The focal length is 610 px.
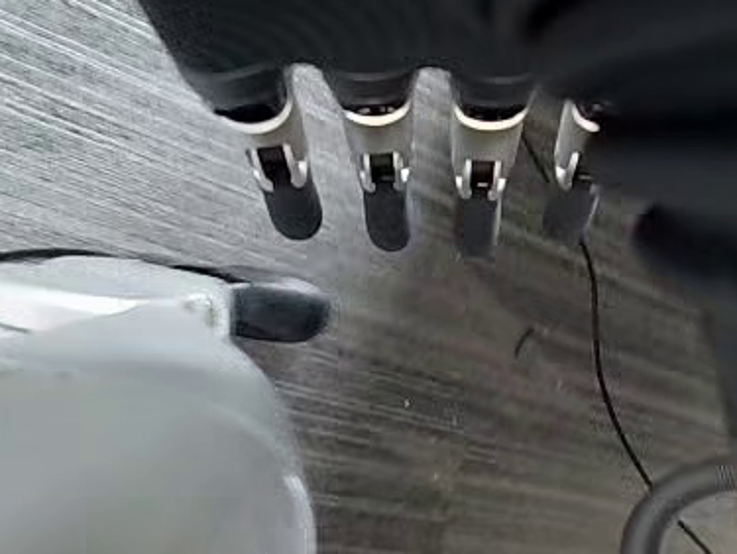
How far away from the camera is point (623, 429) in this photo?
81.6 cm

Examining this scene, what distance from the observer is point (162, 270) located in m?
0.632

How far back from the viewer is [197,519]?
177mm

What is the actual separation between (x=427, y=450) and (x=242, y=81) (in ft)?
2.190

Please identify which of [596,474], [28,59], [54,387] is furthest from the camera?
[596,474]

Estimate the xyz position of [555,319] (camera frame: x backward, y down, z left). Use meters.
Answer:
(-0.778, 0.053, -0.244)

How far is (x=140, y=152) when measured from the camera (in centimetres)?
63.6

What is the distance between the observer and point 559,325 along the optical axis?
780mm

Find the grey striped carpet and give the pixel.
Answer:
[484, 458]

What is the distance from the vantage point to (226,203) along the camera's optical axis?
0.656m

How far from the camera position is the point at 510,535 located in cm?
74.9

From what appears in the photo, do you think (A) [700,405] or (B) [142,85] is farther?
(A) [700,405]

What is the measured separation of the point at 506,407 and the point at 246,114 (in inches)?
26.80

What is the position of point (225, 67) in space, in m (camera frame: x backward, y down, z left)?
(-0.084, -0.025, 0.017)

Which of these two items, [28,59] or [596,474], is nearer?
[28,59]

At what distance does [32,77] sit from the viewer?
0.613 m

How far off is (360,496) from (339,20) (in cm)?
67.5

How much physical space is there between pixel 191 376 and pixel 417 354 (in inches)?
18.91
